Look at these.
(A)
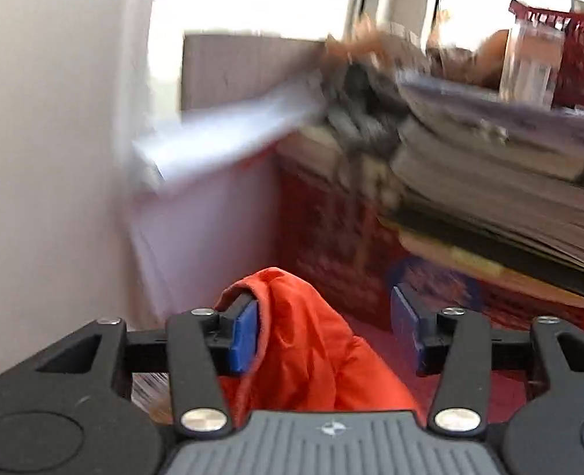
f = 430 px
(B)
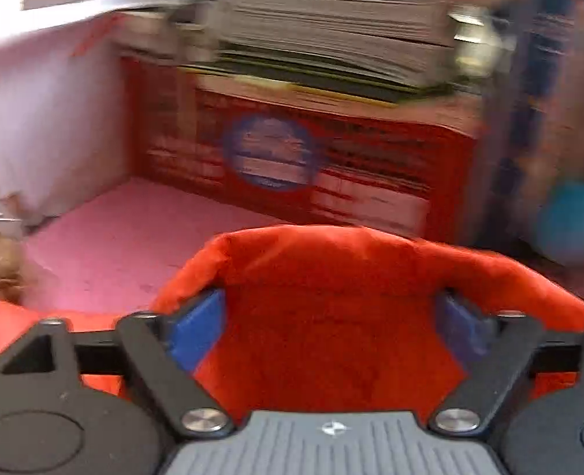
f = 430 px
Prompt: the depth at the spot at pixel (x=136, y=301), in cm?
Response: 27.5cm

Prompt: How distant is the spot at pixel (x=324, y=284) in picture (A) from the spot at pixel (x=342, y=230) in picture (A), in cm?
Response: 7.5cm

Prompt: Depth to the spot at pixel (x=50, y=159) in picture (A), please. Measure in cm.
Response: 24.7cm

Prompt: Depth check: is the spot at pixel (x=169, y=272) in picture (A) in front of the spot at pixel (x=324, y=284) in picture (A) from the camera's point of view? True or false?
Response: True

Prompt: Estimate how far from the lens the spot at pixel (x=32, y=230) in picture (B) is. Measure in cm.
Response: 31.5cm

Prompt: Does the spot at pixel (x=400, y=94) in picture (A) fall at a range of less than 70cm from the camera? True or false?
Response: True

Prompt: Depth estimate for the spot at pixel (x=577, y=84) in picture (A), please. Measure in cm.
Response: 30.2cm

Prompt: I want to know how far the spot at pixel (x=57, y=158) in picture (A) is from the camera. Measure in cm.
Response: 25.2cm

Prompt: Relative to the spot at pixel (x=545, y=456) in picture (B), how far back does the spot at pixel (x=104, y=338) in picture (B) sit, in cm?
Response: 4.1cm

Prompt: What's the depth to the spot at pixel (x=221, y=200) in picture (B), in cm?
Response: 41.3cm

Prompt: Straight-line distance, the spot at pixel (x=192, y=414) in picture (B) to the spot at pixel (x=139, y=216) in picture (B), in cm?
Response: 31.9cm

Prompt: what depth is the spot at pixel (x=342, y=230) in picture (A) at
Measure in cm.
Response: 45.3cm

